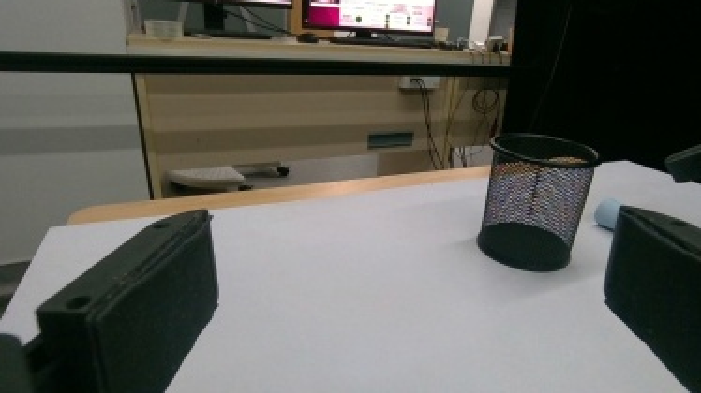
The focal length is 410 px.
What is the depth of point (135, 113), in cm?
123.6
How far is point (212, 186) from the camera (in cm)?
193.2
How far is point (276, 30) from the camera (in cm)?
180.1
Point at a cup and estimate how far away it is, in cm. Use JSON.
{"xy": [542, 165], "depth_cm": 30.8}
